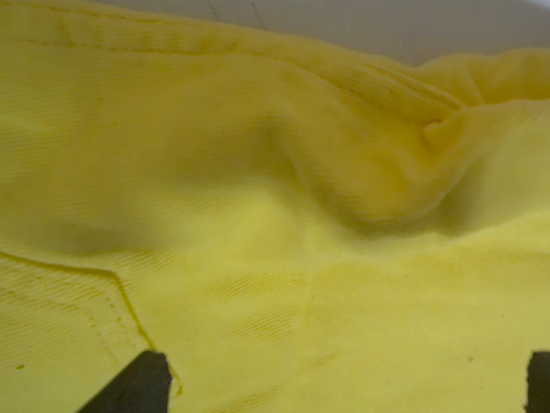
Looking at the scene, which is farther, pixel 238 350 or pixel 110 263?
pixel 238 350

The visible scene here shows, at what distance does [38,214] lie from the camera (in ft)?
0.44

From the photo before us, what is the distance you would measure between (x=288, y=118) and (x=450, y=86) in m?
0.05

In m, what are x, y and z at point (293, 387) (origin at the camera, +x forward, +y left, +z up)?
(0.172, -0.009, -0.065)

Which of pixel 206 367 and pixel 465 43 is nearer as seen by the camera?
pixel 465 43

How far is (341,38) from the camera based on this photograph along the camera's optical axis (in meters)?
0.12

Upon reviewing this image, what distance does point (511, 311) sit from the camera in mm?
159

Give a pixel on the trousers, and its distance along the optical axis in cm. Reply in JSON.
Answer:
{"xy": [336, 190], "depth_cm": 10.9}

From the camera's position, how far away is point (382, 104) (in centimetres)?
11.7

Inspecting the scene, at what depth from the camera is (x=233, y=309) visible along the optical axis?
0.16 metres

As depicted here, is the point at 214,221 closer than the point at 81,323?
Yes

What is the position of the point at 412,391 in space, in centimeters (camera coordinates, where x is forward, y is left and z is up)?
(17.6, -5.9, -7.2)

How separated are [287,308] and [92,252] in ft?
0.22

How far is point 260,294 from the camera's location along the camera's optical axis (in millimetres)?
154

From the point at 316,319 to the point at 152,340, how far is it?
5.7 centimetres

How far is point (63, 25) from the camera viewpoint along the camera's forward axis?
118 mm

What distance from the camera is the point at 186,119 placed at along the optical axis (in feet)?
0.39

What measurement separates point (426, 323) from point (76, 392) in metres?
0.13
